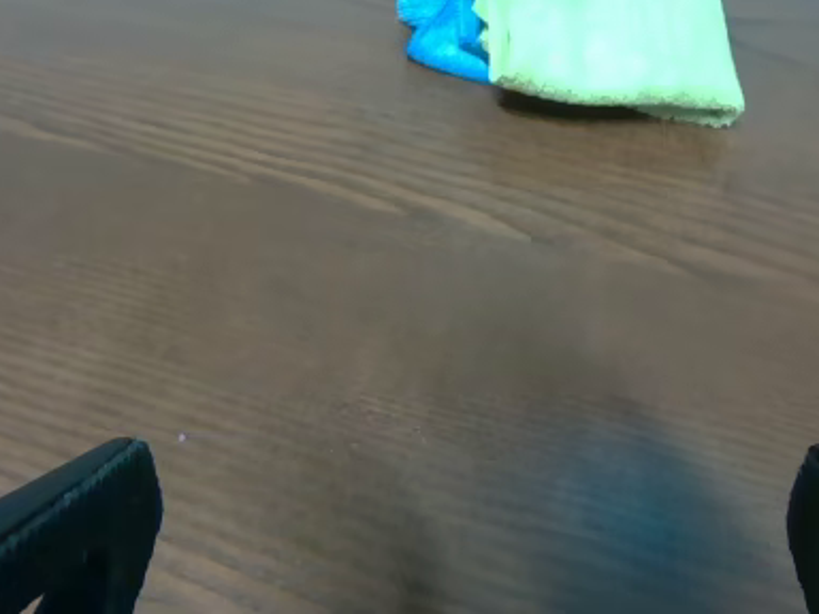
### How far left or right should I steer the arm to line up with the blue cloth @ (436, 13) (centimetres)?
2.0 centimetres left, roughly.

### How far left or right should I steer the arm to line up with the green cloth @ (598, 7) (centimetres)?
7.1 centimetres right, roughly.

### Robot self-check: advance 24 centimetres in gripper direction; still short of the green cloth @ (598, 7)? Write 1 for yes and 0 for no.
1

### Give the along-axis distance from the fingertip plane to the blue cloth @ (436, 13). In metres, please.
That'd be 0.370 metres.

